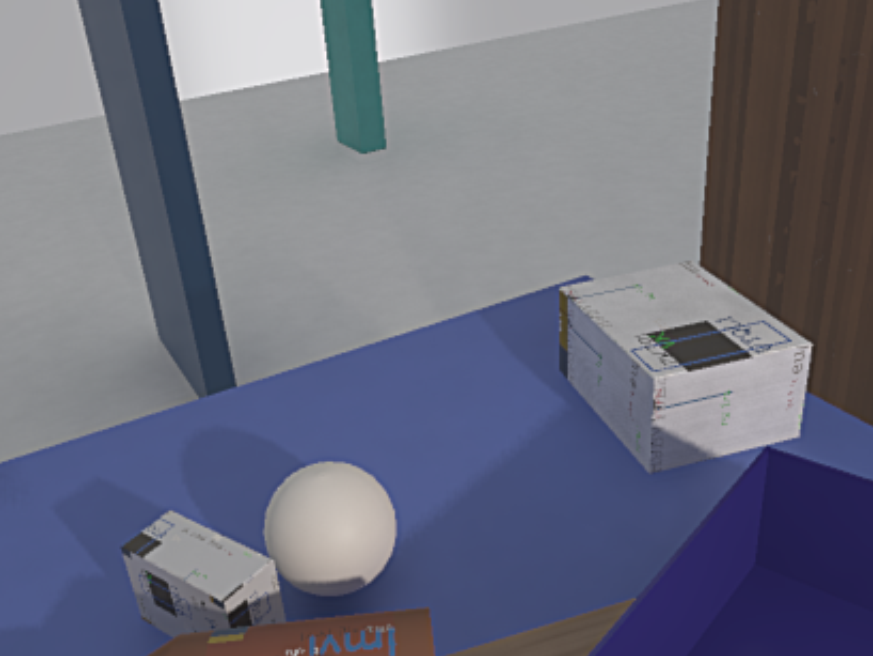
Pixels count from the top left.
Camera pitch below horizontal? about 27°
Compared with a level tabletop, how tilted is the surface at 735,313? about 0°
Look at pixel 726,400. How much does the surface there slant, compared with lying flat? about 90°
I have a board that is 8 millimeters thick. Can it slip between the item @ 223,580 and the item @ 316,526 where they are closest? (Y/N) Y
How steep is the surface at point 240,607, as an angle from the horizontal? about 90°
